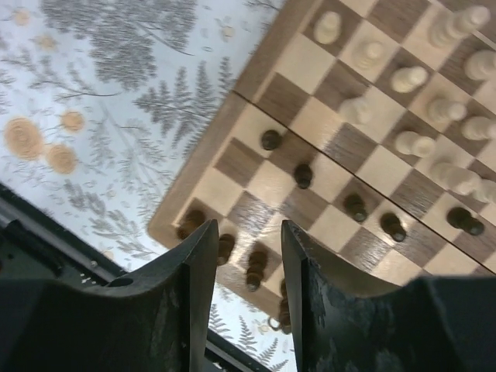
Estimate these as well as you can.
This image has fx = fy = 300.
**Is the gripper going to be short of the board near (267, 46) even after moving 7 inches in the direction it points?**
No

